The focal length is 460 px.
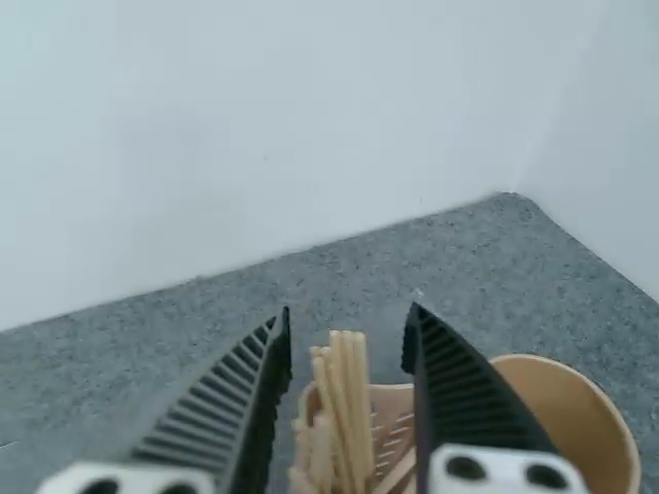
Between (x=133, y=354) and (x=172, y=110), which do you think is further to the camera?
(x=133, y=354)

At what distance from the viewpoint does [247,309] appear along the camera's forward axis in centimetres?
46.5

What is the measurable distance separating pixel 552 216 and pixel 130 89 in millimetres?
587

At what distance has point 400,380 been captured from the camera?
433mm

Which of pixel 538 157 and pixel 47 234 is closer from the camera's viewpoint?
pixel 47 234

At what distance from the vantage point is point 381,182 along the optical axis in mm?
542

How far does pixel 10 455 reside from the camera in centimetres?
33.1

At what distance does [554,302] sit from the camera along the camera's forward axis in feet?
1.796

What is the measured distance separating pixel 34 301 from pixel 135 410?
0.441ft

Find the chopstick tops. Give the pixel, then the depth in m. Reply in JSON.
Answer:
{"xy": [340, 387], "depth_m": 0.216}

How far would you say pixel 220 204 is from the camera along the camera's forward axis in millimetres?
440

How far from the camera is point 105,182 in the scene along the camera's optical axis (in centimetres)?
36.9

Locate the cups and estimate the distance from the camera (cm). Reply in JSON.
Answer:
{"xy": [561, 412], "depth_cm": 23.3}

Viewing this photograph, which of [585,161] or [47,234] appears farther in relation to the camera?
[585,161]

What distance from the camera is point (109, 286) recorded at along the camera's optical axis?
435 millimetres

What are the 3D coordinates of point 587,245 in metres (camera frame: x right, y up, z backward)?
(0.357, 0.003, -0.642)

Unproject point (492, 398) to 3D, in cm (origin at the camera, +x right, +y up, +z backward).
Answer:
(3.3, -3.0, -9.2)

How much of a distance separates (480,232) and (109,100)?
1.557 feet

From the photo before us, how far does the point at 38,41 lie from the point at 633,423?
1.879 ft
